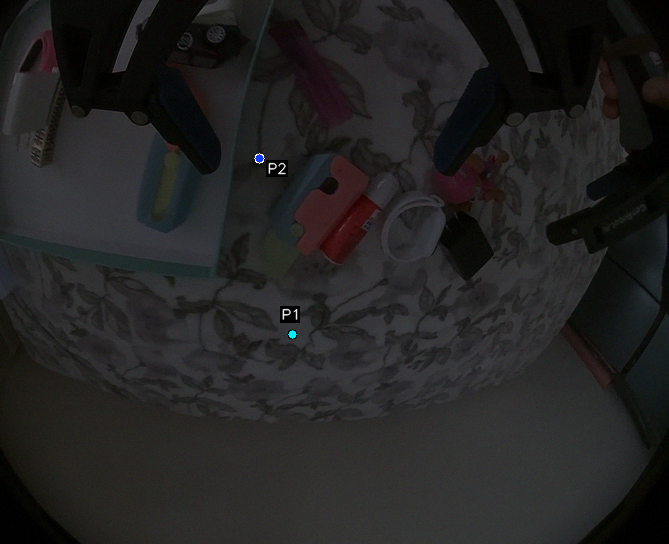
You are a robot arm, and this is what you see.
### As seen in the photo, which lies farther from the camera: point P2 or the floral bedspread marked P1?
floral bedspread marked P1

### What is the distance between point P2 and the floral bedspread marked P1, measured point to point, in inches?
6.4

